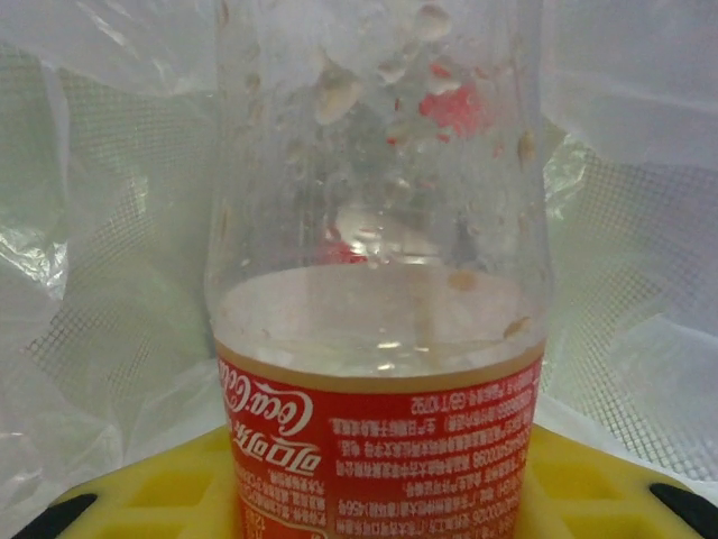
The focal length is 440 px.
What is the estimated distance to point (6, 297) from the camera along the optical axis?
280 millimetres

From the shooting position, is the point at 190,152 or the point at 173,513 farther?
the point at 190,152

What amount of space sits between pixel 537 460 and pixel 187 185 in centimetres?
30.6

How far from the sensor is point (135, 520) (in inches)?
2.30

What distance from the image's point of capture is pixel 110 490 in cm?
6.5

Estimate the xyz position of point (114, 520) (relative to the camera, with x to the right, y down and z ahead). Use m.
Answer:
(-0.033, 0.034, 0.058)

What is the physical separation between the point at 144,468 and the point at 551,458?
0.067 metres

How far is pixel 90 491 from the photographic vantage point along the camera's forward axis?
6.5cm

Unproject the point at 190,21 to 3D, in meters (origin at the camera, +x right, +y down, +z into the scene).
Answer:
(-0.114, -0.165, 0.287)

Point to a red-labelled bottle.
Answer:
(379, 337)

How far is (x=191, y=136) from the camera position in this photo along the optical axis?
0.313 meters

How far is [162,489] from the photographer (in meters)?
0.070

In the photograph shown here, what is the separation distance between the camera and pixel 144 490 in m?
0.068

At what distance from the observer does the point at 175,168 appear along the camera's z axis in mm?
312

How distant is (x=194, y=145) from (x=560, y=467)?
31.4 cm

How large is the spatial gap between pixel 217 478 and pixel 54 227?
305mm
